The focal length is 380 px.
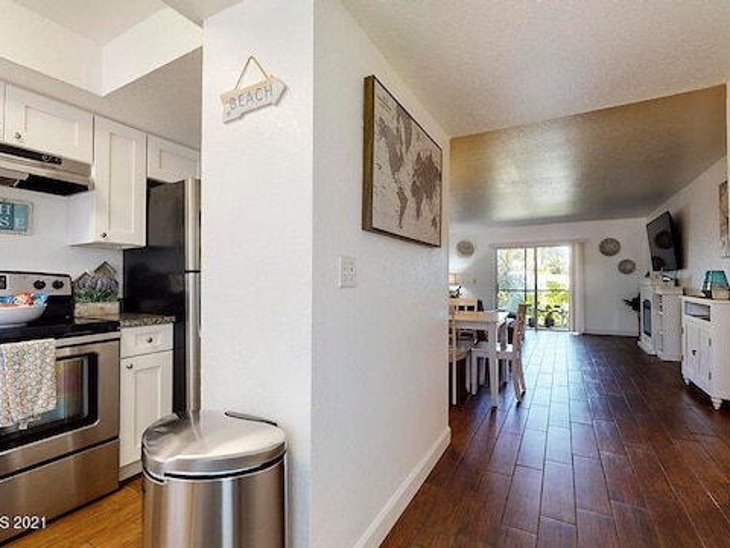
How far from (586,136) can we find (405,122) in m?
2.33

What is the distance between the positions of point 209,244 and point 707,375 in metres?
4.36

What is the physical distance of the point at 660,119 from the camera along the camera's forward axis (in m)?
2.91

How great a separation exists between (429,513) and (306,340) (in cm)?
122

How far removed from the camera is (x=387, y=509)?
168 centimetres

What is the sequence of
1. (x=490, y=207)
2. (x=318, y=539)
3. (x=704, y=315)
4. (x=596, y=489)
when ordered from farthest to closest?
(x=490, y=207) → (x=704, y=315) → (x=596, y=489) → (x=318, y=539)

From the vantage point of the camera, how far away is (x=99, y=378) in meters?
1.93

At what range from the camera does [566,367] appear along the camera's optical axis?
4.78 m

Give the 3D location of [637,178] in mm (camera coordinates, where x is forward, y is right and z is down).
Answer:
(4606, 3362, -1173)

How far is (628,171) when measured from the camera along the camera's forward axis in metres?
4.29

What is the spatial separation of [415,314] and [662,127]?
2774mm

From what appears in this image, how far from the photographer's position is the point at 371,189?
4.90ft

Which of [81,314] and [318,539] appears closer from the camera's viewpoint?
[318,539]

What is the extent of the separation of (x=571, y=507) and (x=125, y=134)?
3.28 meters

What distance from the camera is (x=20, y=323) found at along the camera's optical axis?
1.86 m

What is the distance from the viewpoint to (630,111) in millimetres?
2780

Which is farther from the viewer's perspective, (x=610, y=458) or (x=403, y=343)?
(x=610, y=458)

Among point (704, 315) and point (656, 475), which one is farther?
point (704, 315)

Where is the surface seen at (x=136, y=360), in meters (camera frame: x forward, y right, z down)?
(2.12, -1.28, 0.48)

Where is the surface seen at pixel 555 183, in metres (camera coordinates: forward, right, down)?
(4.78, 2.43, -1.16)

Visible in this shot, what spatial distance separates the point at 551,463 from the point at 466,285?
22.6ft

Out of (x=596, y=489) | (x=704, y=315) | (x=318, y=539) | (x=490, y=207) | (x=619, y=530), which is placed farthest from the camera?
(x=490, y=207)

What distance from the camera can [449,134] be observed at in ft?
8.27
